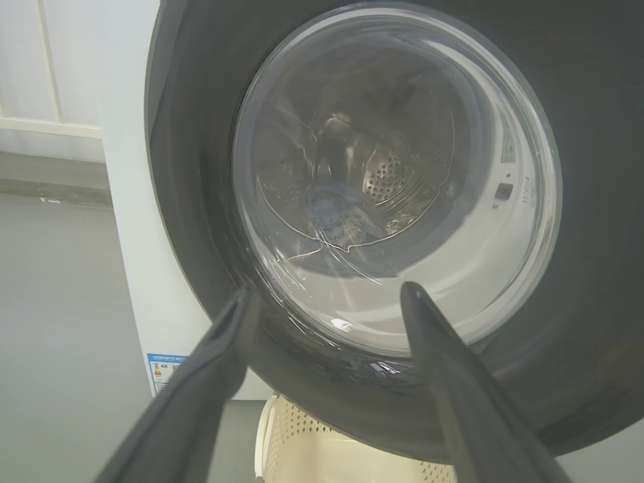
If I'm looking through this camera, how far away is the spot at x=25, y=293? Roughly is fine.
Answer:
0.74 metres.
Checking: how far is the spot at x=88, y=373 from my camera right now? Roughly is fine.
Answer:
0.60 metres.
Roughly how far is the spot at x=192, y=69 from the spot at x=102, y=292 in the actual scene? Roughly is fine.
Answer:
0.69 metres.
camera to the spot at x=192, y=69 distance pls
Roughly is fine.
Answer:
0.28 metres.
how far the spot at x=212, y=125 from the spot at x=25, y=293
Roughly is fine.
Answer:
0.74 metres.
I want to know how far the spot at x=212, y=125 is from the camera. Roughly is fine.
Answer:
0.32 metres.
How far is the spot at x=102, y=292 from where the picture was taken? Roughly is fine.
Answer:
0.77 metres.
Could you estimate how far the spot at x=60, y=357 is from the camera? Roughly is fine.
Answer:
0.62 metres.
